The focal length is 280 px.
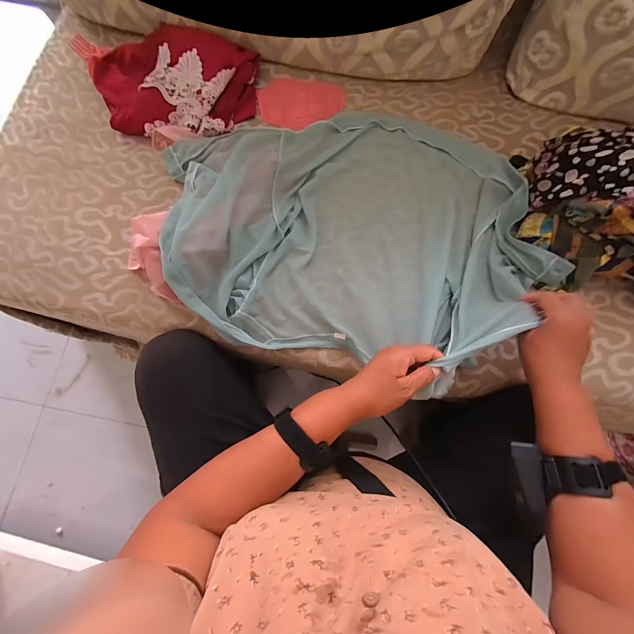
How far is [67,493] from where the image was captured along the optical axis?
0.917 m

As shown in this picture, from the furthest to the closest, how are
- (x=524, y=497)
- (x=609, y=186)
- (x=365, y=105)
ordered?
(x=365, y=105)
(x=609, y=186)
(x=524, y=497)

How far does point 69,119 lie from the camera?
1.824ft

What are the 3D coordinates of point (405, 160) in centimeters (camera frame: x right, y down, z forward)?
(16.6, -29.3, 52.6)

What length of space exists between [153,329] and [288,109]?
0.490 m

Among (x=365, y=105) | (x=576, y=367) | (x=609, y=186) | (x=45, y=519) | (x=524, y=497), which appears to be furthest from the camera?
(x=45, y=519)

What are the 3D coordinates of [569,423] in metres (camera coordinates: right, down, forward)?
(0.293, 0.124, 0.326)

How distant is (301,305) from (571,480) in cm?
39.4

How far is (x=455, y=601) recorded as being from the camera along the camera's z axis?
19.9cm

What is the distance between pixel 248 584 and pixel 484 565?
7.98 inches

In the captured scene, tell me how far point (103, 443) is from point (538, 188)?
4.550ft

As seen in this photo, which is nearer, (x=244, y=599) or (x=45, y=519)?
(x=244, y=599)

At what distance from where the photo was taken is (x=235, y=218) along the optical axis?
1.480 feet

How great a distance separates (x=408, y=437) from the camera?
81.4cm

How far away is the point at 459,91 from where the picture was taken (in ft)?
1.894

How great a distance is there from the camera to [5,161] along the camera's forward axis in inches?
21.94

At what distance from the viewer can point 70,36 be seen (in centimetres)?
59.7

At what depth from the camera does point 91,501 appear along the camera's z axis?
0.923m

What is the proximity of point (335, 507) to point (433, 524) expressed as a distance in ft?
0.310

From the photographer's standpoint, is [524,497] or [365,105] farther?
[365,105]

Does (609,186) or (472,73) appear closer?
(609,186)

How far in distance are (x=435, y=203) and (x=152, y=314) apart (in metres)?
0.538

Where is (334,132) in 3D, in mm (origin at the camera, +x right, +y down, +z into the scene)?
(32, -347, 528)
